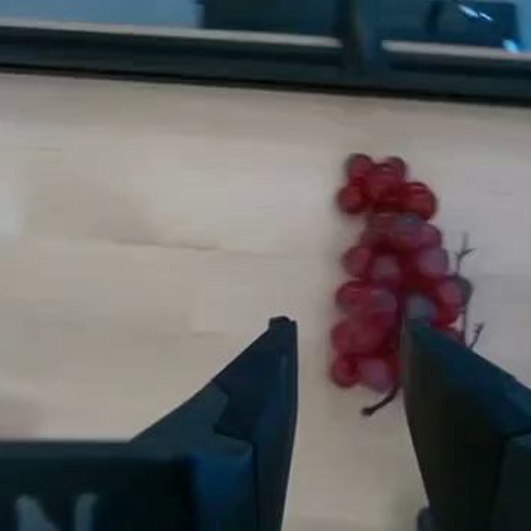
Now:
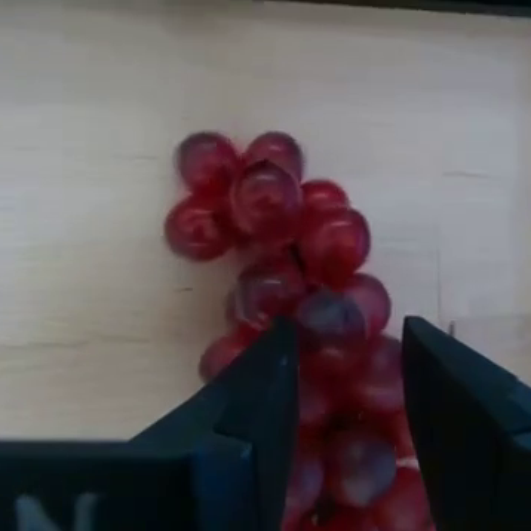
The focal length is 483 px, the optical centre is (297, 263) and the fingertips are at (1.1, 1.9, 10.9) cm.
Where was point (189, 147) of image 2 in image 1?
[350, 160]
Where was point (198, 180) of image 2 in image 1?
[353, 174]
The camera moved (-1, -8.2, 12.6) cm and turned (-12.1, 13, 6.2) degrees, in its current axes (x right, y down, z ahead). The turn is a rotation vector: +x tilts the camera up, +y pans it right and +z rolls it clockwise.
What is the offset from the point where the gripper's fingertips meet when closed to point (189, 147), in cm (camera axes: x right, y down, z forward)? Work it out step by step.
Match in image 1: (350, 160)
Lens distortion: small
With the camera's turn undone = (350, 160) rotated by (12.1, -13, -6.2) degrees = (221, 46)
Parallax in y = 46 - 147 = -101 px
Pixels from centre = 46 - 263 = -217 px
Depth = (focal length × move down - pixels from centre × move ahead) / parallax = (483 × (-8.2) - (-217) × 12.6) / (-101) = (-3960.6 - (-2734.2)) / (-101) = -1226.4 / (-101) = 12.1 cm
Right of the camera = (x - centre x) × depth / focal length = (189 - 297) × 12.1 / 483 = -2.7 cm
Down from the camera = (y - centre y) × depth / focal length = (147 - 263) × 12.1 / 483 = -2.9 cm
From the fingertips = (right, down, depth) - fingertips = (-2.7, -2.9, 12.1) - (1.1, 1.9, 10.9) = (-3.8, -4.8, 1.2) cm
Would the fingertips close on that exact spot? no
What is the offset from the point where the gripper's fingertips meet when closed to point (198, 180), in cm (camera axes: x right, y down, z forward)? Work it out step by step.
Match in image 1: (353, 174)
Lens distortion: small
With the camera's turn undone = (353, 174) rotated by (12.1, -13, -6.2) degrees = (226, 62)
Parallax in y = 62 - 180 = -118 px
Pixels from centre = 62 - 263 = -201 px
Depth = (focal length × move down - pixels from centre × move ahead) / parallax = (483 × (-8.2) - (-201) × 12.6) / (-118) = (-3960.6 - (-2532.6)) / (-118) = -1428 / (-118) = 12.1 cm
Right of the camera = (x - centre x) × depth / focal length = (198 - 297) × 12.1 / 483 = -2.5 cm
Down from the camera = (y - centre y) × depth / focal length = (180 - 263) × 12.1 / 483 = -2.1 cm
From the fingertips = (right, down, depth) - fingertips = (-2.5, -2.1, 12.1) - (1.1, 1.9, 10.9) = (-3.6, -4.0, 1.2) cm
Would the fingertips close on that exact spot? no
